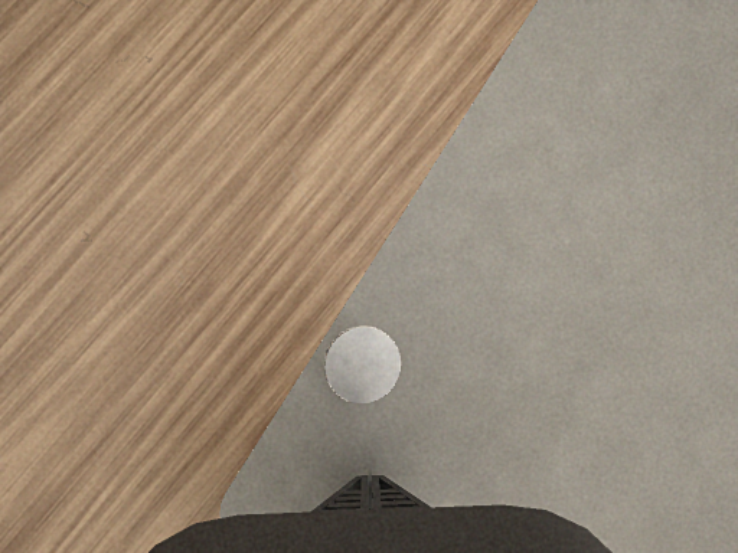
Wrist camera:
Input: Looking at this photo, what's the depth of point (704, 163)? No need to be exact.
Output: 15 centimetres
Input: Does point (375, 151) sit beyond the 9.6 centimetres mark from the camera? Answer yes or no.
Output: Yes
Input: how far apart point (734, 5) and the coin at (362, 365)
No need to be exact.
Output: 15 centimetres
Input: Need depth of the coin at (362, 365) from the camera. No need to be exact.
Output: 13 centimetres
Input: Kindly provide the distance between point (538, 110) and point (375, 151). No need to be exact.
Output: 5 centimetres
Input: What's the distance from my viewpoint to point (679, 406)? No need to be exact.
Output: 15 centimetres
